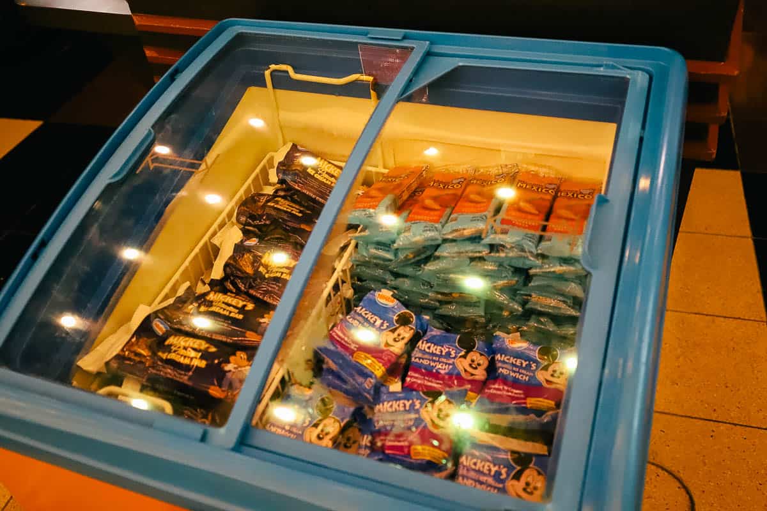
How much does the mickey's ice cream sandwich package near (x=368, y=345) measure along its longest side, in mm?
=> approx. 137 millimeters
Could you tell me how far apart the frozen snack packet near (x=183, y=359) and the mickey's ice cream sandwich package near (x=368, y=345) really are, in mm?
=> approx. 230 millimeters
